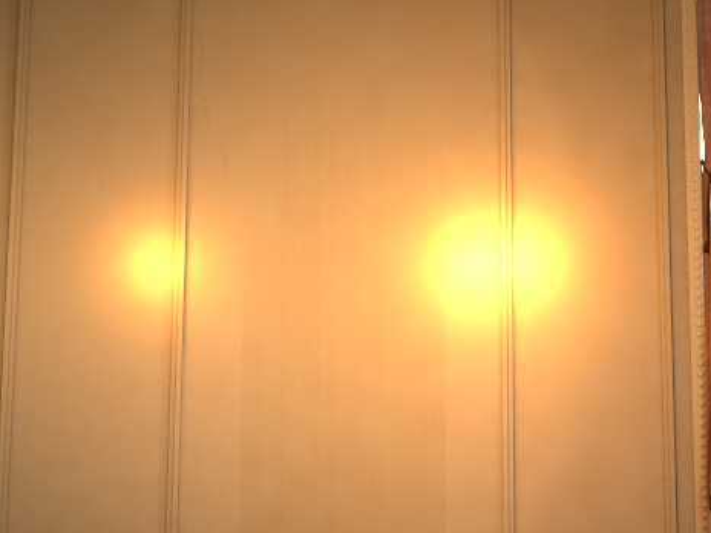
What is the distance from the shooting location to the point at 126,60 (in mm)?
5874

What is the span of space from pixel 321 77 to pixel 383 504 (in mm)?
1846

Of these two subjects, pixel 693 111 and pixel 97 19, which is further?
pixel 97 19

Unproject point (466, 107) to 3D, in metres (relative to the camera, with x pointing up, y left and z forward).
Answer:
(0.67, -0.47, 5.77)

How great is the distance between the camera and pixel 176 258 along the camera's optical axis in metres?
5.73

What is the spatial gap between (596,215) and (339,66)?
130cm

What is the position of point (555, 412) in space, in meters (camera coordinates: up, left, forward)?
(-0.59, -0.81, 5.41)

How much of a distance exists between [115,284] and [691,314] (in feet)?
7.70

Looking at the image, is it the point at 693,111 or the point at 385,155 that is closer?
the point at 693,111

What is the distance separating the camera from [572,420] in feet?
17.6

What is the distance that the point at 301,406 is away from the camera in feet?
18.5

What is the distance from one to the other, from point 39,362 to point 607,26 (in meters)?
2.70

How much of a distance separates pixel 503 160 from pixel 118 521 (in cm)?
216

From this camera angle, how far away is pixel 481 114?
575 cm

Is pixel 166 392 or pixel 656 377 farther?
pixel 166 392

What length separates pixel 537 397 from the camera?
5452 mm

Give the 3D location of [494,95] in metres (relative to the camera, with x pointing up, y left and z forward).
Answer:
(0.72, -0.59, 5.75)

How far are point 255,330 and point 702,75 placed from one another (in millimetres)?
2098

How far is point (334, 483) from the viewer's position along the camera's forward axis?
5.57 meters

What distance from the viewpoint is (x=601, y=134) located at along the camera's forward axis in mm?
5551

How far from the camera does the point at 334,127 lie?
5.86 metres
